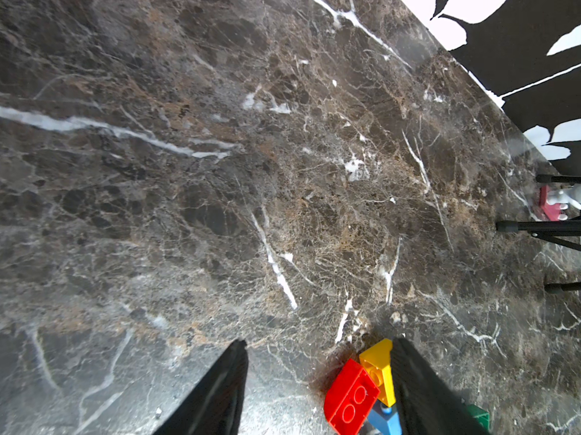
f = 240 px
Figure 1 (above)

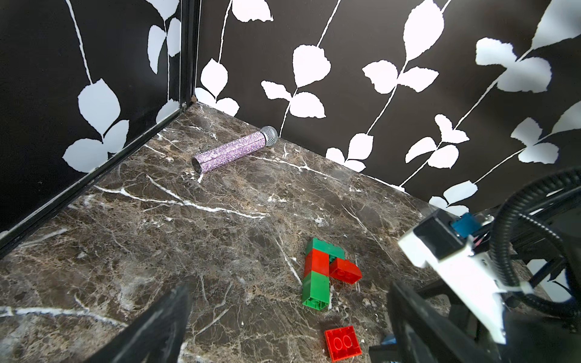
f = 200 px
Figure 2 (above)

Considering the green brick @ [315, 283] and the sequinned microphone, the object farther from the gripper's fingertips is the sequinned microphone.
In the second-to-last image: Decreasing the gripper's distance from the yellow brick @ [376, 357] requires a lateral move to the right.
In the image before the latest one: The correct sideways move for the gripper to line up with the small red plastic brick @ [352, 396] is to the right.
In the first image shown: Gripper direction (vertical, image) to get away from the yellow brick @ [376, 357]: up.
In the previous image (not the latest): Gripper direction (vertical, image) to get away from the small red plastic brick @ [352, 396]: up.
